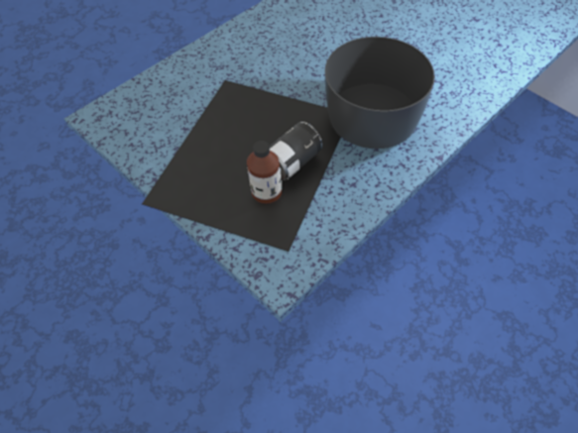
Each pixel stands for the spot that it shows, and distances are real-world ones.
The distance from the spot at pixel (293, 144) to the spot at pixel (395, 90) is 0.332m.
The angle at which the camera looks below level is 56 degrees.
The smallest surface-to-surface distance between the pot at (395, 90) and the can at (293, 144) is 0.060m.
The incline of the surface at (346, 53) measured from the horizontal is 87 degrees.
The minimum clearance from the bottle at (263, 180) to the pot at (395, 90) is 0.174m.
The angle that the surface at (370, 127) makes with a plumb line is 5 degrees.
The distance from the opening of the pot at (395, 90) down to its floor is 0.120m.
